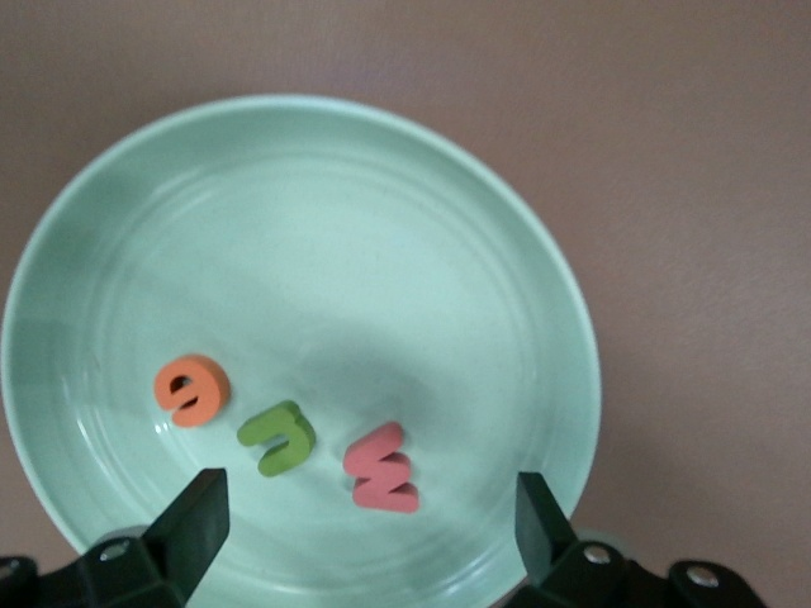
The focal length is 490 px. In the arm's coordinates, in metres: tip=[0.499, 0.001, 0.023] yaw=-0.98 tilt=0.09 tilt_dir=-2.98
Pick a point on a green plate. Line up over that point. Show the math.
Green plate: pixel (313, 243)
Where the gripper would land: (381, 455)
Error right in the image ≈ -0.022 m
Error up in the image ≈ 0.079 m
Image right, in the arm's axes = (cos(yaw), sin(yaw)) = (cos(-0.98), sin(-0.98)) = (0.557, -0.830)
Image up, in the arm's axes = (-sin(yaw), cos(yaw)) = (0.830, 0.557)
Move = error right × image right + error up × image up = -0.022 × (0.557, -0.830) + 0.079 × (0.830, 0.557) = (0.053, 0.062) m
New position = tip + move = (0.499, 0.001) + (0.053, 0.062) = (0.552, 0.063) m
Distance to move = √(0.053² + 0.062²) = 0.082 m
Lined up before the move (within 0.02 m)? 0.082 ≥ 0.02, so no
